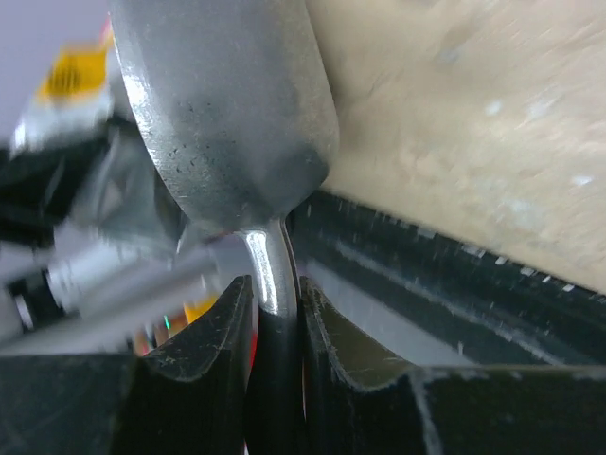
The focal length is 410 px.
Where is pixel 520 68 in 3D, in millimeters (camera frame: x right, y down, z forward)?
(131, -96, 257)

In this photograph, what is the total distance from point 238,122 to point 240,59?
0.043ft

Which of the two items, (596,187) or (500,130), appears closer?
(596,187)

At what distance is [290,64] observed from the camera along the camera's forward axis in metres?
0.09

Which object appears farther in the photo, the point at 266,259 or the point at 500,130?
the point at 500,130

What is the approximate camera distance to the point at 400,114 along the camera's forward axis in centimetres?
34.5

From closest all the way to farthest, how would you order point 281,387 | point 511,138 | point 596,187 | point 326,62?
point 281,387, point 596,187, point 511,138, point 326,62

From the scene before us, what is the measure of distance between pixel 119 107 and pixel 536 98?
10.44 inches

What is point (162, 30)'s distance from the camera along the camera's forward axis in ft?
0.27

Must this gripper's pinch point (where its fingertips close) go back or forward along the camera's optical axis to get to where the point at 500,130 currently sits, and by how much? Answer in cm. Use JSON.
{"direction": "forward", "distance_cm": 13.4}

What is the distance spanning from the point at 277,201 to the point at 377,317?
0.39 m

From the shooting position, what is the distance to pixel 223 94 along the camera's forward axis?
87mm

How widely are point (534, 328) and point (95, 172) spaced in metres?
0.34

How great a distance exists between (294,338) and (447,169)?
0.848ft

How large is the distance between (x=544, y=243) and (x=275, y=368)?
25.2cm

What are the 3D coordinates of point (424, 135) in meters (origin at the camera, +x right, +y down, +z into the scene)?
(0.096, -0.073, 0.333)

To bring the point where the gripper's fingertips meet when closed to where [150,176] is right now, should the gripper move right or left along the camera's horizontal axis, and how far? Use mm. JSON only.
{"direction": "left", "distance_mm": 98}

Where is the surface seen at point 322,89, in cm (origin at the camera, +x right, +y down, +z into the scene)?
(0.5, -3.4, 10.2)

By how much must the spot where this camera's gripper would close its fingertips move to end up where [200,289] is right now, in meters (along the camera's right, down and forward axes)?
(-0.225, 0.113, 0.776)

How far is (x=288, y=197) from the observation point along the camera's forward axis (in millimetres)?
109

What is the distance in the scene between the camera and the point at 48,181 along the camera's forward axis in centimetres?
27.5

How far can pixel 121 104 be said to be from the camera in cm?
27.3

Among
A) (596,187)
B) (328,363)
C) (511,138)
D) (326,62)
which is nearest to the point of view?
(328,363)

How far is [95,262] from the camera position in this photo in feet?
1.80

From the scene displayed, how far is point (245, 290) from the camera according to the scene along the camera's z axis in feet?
0.40

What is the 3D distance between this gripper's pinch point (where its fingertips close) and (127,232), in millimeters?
203

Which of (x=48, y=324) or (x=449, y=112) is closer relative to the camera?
(x=449, y=112)
